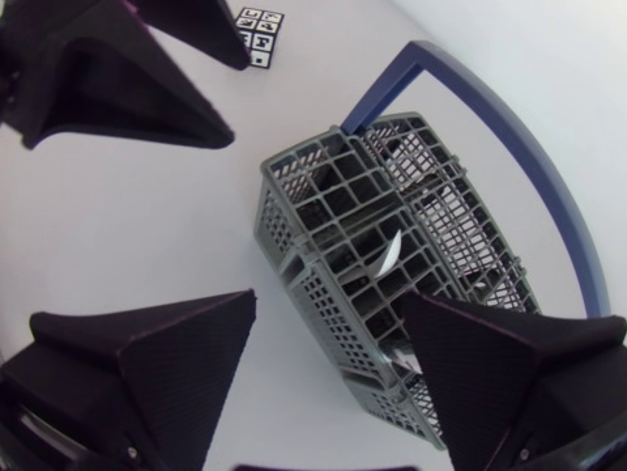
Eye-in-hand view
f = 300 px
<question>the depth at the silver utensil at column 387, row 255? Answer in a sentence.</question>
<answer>The camera's distance to the silver utensil at column 387, row 255 comes out to 16.5 cm.</answer>
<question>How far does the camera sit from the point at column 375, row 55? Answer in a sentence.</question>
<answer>The camera sees the point at column 375, row 55 at a depth of 42.8 cm.</answer>
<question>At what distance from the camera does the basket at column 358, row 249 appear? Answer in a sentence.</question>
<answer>Seen from the camera, the basket at column 358, row 249 lies at a depth of 17.4 cm.</answer>
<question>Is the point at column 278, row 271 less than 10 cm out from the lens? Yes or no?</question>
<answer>No.</answer>
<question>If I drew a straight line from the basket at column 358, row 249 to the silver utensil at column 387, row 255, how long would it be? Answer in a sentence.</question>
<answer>The Euclidean distance from the basket at column 358, row 249 to the silver utensil at column 387, row 255 measures 1.8 cm.</answer>
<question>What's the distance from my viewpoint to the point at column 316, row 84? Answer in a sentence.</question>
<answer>Seen from the camera, the point at column 316, row 84 lies at a depth of 36.8 cm.</answer>
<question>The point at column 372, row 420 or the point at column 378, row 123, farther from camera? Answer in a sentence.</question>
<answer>Ranking the point at column 372, row 420 and the point at column 378, row 123 by depth, the farther comes out as the point at column 372, row 420.</answer>
